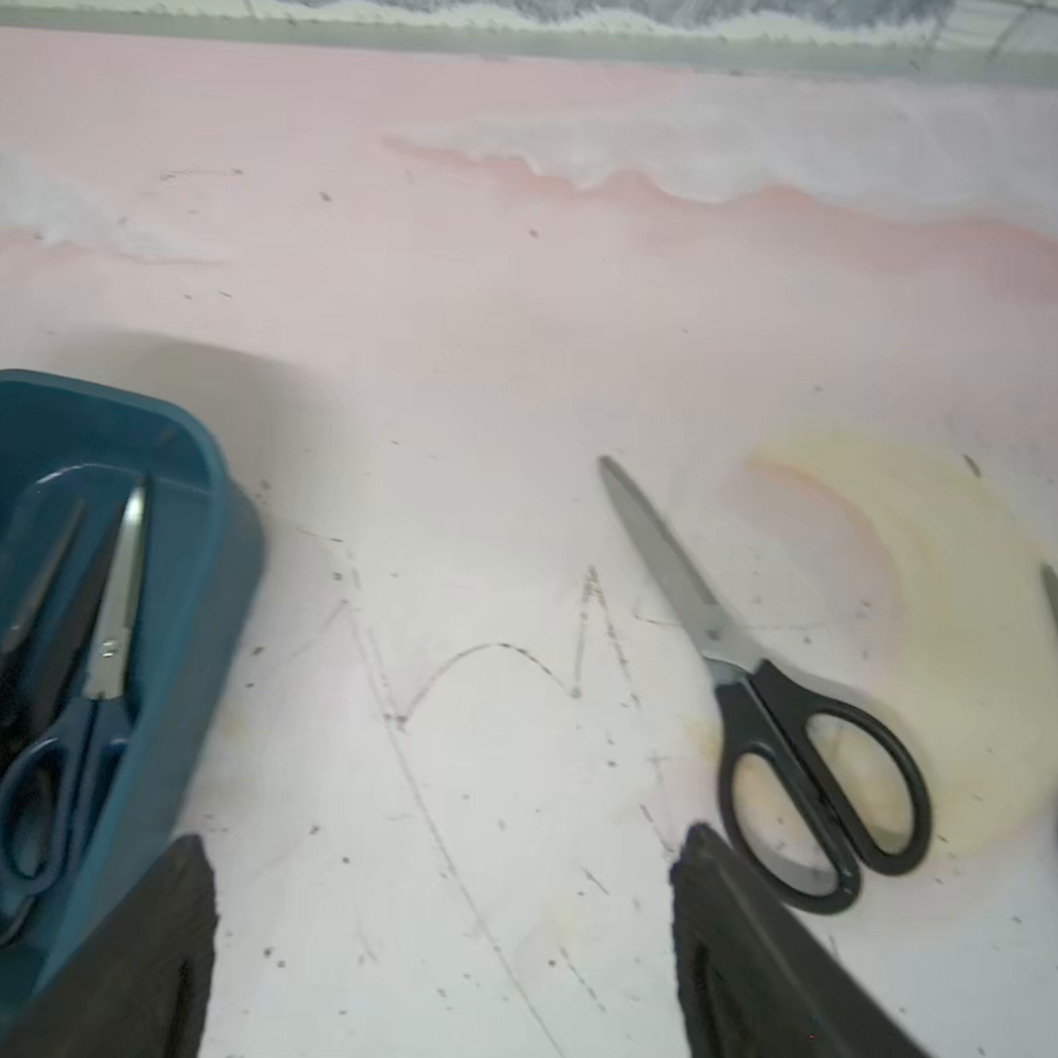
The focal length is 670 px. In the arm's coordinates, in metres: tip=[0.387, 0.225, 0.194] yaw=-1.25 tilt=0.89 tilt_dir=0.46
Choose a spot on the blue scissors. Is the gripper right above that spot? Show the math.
Blue scissors: at (79, 749)
Spot straight below the gripper: (516, 827)
Offset right in the picture ≈ -0.182 m
Offset up in the picture ≈ 0.026 m
Picture right, in the arm's axes = (cos(yaw), sin(yaw)) = (cos(-1.25), sin(-1.25)) = (0.315, -0.949)
Picture up, in the arm's axes = (-sin(yaw), cos(yaw)) = (0.949, 0.315)
Move = offset right × picture right + offset up × picture up = -0.182 × (0.315, -0.949) + 0.026 × (0.949, 0.315) = (-0.033, 0.181) m
Target = tip + move = (0.387, 0.225) + (-0.033, 0.181) = (0.354, 0.406) m
Distance to move = √((-0.033)² + 0.181²) = 0.184 m
Lined up (within 0.02 m)? 0.184 ≥ 0.02, so no
